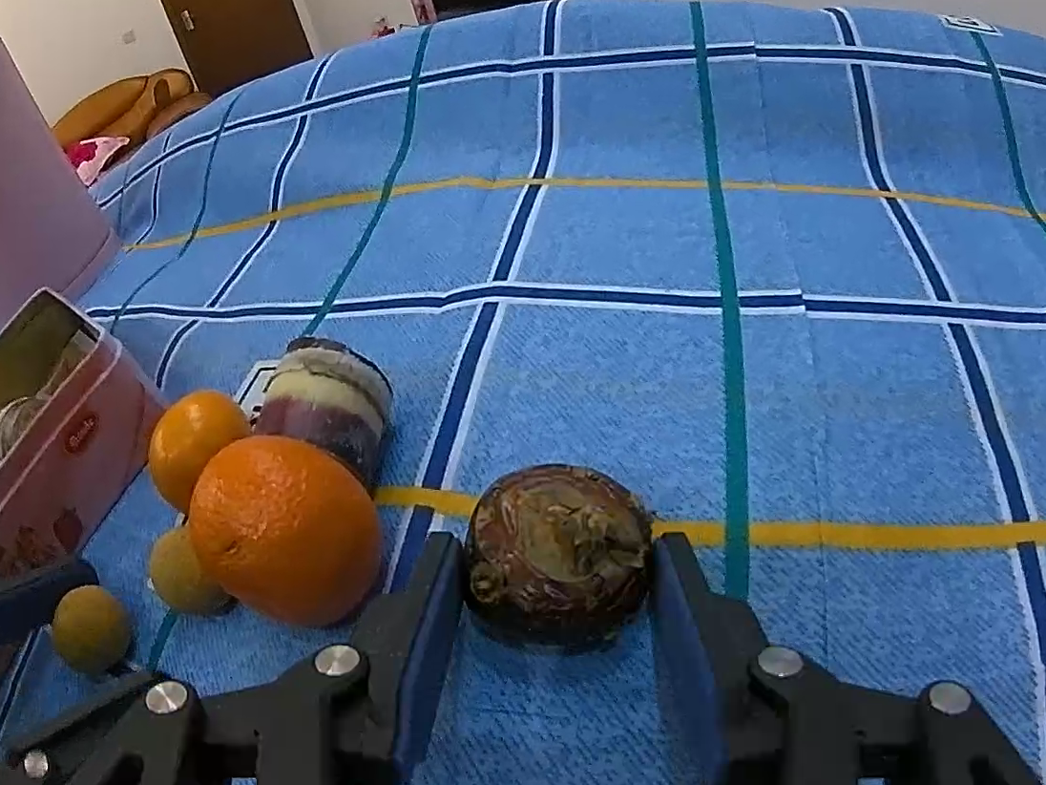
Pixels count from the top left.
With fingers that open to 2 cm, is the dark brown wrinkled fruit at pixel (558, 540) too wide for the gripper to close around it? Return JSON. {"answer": true}
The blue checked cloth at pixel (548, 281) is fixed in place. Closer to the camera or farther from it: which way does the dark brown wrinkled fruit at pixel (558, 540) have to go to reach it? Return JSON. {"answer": "farther"}
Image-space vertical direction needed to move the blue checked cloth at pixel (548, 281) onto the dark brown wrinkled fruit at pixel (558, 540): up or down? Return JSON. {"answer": "down"}
